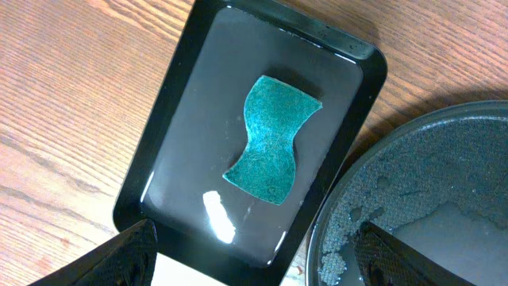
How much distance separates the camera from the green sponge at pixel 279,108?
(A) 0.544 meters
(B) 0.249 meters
(B) 0.249 meters
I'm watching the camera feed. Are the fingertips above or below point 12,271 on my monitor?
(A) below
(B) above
(B) above
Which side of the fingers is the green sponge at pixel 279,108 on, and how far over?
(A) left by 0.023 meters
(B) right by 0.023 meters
(B) right by 0.023 meters
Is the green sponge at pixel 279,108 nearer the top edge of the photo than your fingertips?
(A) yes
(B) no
(A) yes
